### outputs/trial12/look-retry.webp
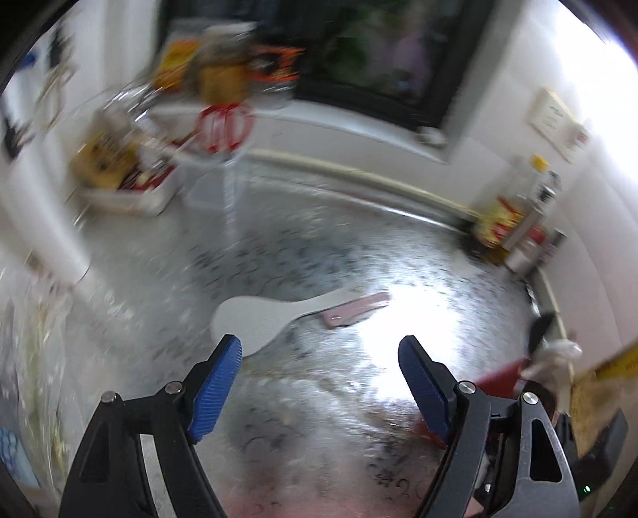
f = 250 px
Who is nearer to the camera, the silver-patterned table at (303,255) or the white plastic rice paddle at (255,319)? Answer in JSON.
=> {"result": "white plastic rice paddle"}
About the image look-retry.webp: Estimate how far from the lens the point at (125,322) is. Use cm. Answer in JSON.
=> {"result_cm": 23}
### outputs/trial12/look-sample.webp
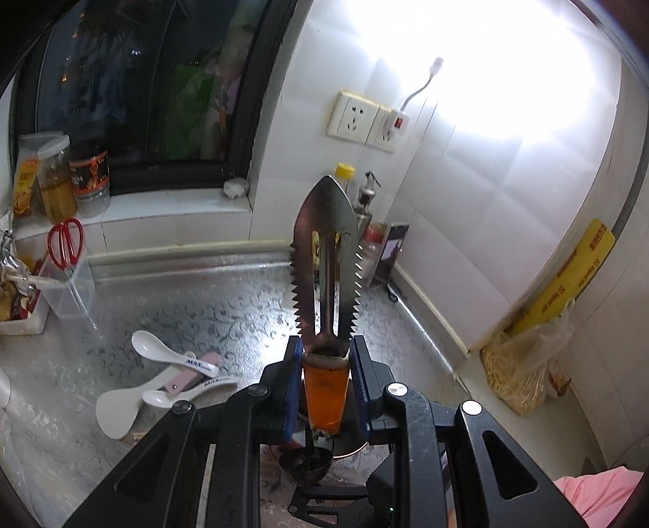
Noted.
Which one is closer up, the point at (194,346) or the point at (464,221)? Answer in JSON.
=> {"result": "point at (194,346)"}
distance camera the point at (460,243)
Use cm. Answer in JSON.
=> {"result_cm": 44}
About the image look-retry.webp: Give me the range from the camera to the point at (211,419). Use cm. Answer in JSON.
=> {"result_cm": 7}
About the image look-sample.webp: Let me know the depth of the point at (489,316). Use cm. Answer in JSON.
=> {"result_cm": 40}
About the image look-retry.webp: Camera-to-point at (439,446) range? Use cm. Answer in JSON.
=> {"result_cm": 23}
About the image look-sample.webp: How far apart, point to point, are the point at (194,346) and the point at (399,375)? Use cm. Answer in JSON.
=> {"result_cm": 36}
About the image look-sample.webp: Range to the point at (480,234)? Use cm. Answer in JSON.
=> {"result_cm": 40}
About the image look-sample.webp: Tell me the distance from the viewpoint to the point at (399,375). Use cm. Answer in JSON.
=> {"result_cm": 42}
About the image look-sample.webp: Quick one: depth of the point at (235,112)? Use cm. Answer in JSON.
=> {"result_cm": 39}
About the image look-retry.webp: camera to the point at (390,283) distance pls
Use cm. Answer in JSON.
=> {"result_cm": 35}
